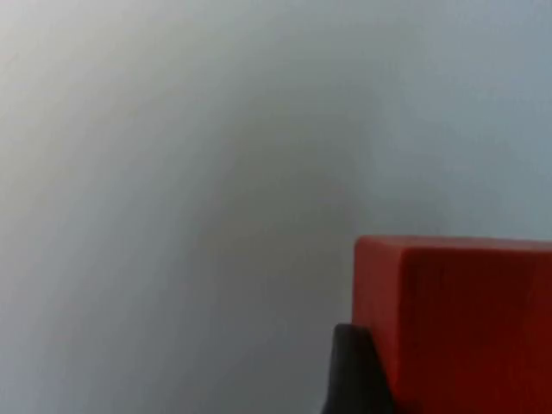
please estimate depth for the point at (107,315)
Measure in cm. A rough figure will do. 18 cm or so.
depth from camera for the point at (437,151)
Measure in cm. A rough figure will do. 18 cm or so.
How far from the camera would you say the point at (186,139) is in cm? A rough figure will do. I'd say 18 cm.
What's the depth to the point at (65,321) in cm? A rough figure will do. Somewhere near 17 cm.
